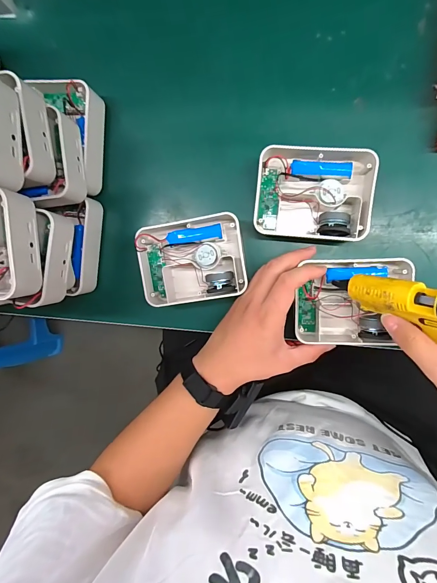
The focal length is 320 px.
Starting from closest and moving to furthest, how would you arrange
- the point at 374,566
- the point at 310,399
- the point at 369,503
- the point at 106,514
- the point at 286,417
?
the point at 374,566 → the point at 369,503 → the point at 106,514 → the point at 286,417 → the point at 310,399

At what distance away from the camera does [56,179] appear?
0.35 meters

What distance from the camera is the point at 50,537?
0.937 ft

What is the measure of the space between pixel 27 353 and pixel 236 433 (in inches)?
39.16

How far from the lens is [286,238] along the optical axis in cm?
38.0

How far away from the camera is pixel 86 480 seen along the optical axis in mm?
349

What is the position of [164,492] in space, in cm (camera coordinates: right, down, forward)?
(-6.5, 24.1, 38.0)

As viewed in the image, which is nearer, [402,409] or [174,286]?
[174,286]

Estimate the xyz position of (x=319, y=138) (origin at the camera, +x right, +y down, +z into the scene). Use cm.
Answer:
(12.7, -19.2, 39.8)

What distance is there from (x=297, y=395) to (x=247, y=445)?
137mm

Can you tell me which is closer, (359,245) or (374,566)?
(374,566)

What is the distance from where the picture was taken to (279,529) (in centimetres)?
26.6

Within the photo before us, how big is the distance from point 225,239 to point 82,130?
0.713 ft

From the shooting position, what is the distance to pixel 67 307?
17.98 inches

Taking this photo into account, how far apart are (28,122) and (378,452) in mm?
518

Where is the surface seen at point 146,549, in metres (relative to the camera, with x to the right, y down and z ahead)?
(-0.064, 0.227, 0.280)

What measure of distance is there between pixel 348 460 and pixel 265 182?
1.085 feet

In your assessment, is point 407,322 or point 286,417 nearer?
point 407,322

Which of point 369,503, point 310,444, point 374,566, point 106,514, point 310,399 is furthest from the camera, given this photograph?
point 310,399

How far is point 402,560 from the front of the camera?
0.24 metres

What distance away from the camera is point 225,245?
16.25 inches

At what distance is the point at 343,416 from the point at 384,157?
0.34 meters

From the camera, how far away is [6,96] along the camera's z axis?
287mm
